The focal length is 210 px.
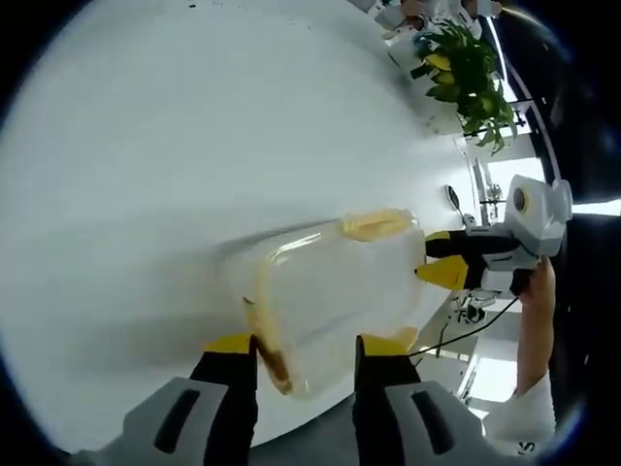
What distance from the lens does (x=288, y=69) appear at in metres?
0.189

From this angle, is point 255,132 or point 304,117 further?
point 304,117

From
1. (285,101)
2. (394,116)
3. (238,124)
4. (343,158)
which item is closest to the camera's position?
(238,124)

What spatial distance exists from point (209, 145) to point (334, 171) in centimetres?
13.5

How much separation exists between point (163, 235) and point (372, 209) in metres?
0.231

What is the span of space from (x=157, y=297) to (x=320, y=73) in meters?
0.321

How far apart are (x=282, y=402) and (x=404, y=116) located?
0.535 metres

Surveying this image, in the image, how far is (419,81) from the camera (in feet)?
1.259

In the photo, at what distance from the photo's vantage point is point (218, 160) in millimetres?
148

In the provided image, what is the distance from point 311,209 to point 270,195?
0.045 meters

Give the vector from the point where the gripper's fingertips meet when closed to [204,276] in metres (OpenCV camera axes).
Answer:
(-0.076, -0.023, 0.015)

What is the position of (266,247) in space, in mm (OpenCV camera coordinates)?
(-35, 6, 168)

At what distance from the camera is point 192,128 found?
13.3 cm

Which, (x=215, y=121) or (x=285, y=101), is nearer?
(x=215, y=121)

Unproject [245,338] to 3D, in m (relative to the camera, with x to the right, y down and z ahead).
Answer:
(-0.034, 0.053, 0.097)

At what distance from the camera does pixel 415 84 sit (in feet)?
1.325

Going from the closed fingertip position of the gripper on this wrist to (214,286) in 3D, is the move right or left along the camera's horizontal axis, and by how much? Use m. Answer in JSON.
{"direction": "left", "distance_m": 0.069}

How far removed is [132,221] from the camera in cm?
10.8

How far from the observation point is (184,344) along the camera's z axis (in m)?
0.124

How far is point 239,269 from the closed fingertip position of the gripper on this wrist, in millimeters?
67

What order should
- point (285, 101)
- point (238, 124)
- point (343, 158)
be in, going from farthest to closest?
point (343, 158) → point (285, 101) → point (238, 124)

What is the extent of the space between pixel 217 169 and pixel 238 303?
0.109 metres

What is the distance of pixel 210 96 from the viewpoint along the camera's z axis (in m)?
0.139

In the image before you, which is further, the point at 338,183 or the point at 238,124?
the point at 338,183

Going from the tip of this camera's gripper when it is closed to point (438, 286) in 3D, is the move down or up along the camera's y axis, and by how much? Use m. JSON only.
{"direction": "down", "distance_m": 0.056}

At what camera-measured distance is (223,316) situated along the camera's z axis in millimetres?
146

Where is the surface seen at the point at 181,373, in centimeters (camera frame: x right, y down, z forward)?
(-10.4, 11.0, 11.8)
